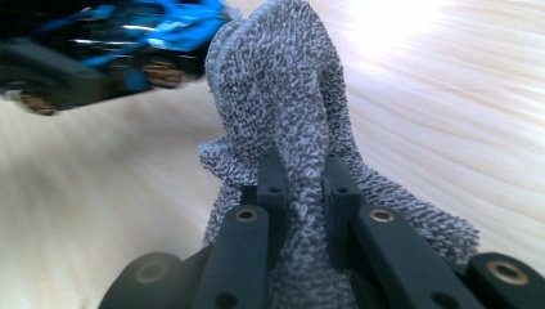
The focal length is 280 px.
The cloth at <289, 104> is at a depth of 3.8 inches.
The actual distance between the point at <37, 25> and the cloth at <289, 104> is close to 6.0 inches.
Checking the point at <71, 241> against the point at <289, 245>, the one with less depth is the point at <289, 245>.
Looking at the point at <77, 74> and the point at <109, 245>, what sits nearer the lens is the point at <77, 74>.
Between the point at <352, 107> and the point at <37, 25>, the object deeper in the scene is the point at <352, 107>.
